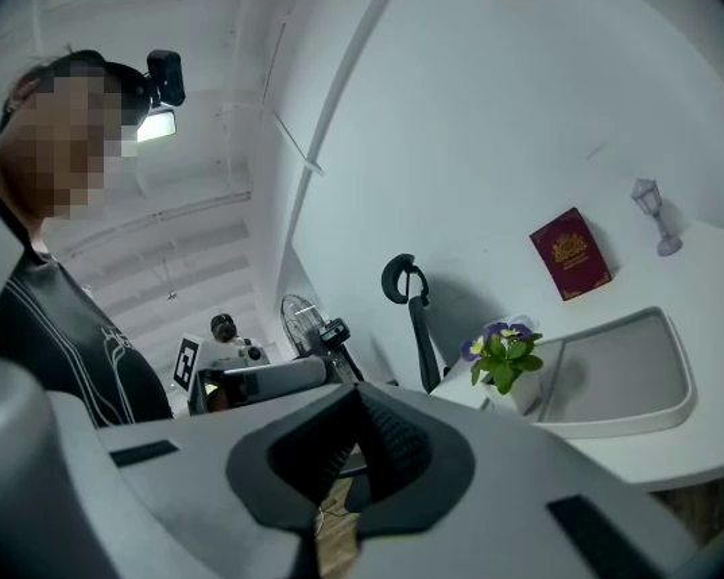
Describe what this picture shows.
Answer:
A tilted wide-angle view past a gripper shows a white table with a potted plant, a tray, a dark red booklet and a small lamp-post ornament, with a person in a cap on the left and another in the background.
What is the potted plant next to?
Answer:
The potted plant is next to a shallow grey tray.
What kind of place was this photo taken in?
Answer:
An indoor room with white walls
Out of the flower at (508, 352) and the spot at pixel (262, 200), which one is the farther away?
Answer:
The farther one is the spot at pixel (262, 200).
